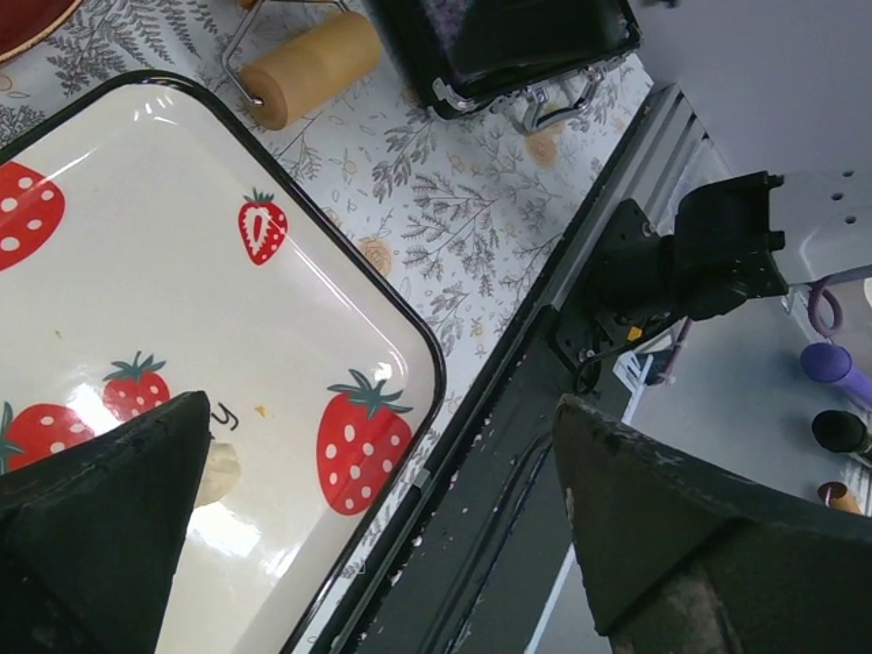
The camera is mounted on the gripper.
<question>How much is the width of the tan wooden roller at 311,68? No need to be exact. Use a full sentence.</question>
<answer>Side to side, the width of the tan wooden roller at 311,68 is about 4 centimeters.</answer>
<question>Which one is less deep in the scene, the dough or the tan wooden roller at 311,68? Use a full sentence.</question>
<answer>In the depth comparison of the dough and the tan wooden roller at 311,68, the closer one is the dough.</answer>
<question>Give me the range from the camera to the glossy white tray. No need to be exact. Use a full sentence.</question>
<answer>From the lens, the glossy white tray is about 29 centimeters away.</answer>
